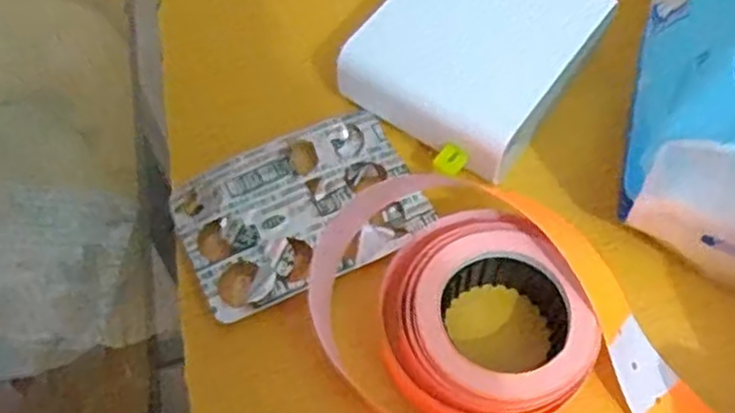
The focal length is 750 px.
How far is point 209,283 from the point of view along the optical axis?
0.232 metres

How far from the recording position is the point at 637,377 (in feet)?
0.713

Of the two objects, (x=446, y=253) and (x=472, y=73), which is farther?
(x=472, y=73)

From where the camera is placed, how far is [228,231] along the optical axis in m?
0.241

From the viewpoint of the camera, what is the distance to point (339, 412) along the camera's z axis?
0.726ft

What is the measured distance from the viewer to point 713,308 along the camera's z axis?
232 millimetres

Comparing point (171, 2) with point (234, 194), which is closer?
point (234, 194)

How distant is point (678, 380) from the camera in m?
0.222

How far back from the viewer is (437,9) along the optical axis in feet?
0.850

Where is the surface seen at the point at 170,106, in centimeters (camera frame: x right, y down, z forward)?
(-7.2, -3.7, 27.5)

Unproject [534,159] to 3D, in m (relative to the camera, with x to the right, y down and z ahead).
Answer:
(0.058, -0.016, 0.259)

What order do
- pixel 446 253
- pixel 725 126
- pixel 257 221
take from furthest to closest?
1. pixel 257 221
2. pixel 446 253
3. pixel 725 126

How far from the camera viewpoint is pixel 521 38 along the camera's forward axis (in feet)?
0.824

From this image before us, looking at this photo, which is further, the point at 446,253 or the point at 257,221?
the point at 257,221

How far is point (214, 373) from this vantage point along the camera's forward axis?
0.226 meters

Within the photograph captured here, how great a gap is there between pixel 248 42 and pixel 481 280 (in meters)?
0.130

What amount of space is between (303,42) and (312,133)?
5.0cm

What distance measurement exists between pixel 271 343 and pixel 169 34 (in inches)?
5.32

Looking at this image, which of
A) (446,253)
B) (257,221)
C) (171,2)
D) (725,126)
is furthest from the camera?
(171,2)

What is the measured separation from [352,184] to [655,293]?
0.103m

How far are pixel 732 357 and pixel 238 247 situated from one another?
15.4 cm

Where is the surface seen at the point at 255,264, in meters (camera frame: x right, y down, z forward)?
(-0.035, 0.018, 0.234)

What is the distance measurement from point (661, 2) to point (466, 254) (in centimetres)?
11.4
